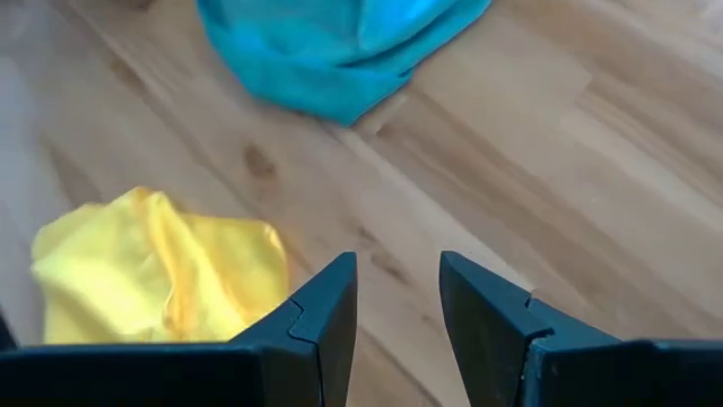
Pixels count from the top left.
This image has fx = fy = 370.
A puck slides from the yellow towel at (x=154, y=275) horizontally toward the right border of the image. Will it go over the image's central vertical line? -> yes
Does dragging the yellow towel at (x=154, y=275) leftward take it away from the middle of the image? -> yes
